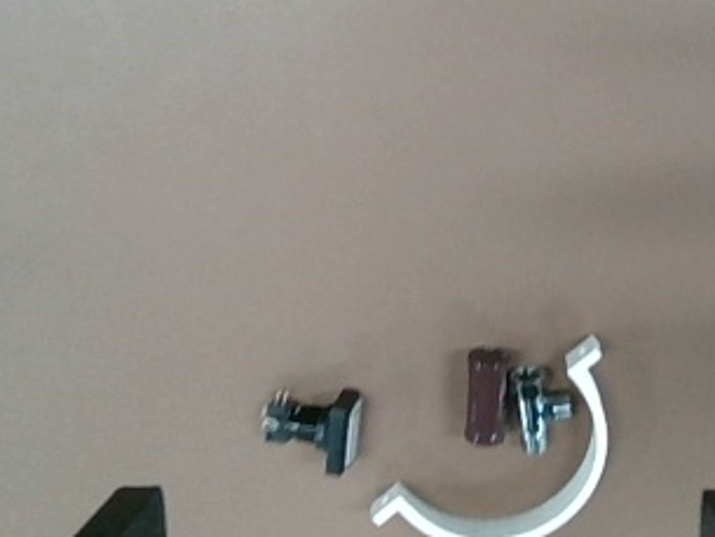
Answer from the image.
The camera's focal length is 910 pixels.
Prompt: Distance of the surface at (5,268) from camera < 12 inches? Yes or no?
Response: no

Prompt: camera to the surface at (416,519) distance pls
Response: 25.8 inches

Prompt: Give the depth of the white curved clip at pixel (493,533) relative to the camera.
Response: 25.8 inches

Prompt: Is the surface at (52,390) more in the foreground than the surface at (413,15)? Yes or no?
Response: no

